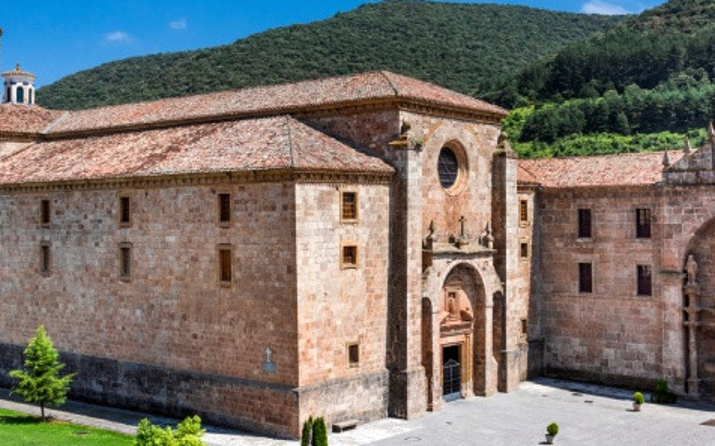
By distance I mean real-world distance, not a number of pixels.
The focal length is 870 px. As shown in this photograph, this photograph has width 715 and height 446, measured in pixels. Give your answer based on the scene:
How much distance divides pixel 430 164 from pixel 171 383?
13.3 meters

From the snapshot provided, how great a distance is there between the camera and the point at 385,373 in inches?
1303

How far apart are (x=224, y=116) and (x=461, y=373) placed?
49.6ft

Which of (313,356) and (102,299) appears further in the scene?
(102,299)

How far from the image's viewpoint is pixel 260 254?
3059 cm

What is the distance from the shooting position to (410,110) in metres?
34.3

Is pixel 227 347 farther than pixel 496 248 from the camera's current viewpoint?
No

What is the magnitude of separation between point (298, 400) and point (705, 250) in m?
18.8

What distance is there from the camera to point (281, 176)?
2998cm

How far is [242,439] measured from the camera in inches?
1179

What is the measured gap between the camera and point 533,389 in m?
39.0

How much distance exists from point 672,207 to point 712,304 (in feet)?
14.0

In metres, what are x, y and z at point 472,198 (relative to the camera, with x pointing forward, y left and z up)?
(37.52, -4.91, 1.04)

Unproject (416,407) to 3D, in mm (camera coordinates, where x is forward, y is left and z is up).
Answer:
(33366, -2236, -6987)

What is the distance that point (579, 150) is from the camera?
240ft

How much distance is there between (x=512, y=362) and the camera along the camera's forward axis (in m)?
38.6

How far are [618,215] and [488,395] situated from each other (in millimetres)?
9856

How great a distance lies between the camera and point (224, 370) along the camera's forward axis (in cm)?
3154

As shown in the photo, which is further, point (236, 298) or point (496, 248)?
point (496, 248)

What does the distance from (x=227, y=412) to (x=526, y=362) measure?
1544 centimetres

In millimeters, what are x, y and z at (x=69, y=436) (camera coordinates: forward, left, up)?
(30407, 10039, -7436)
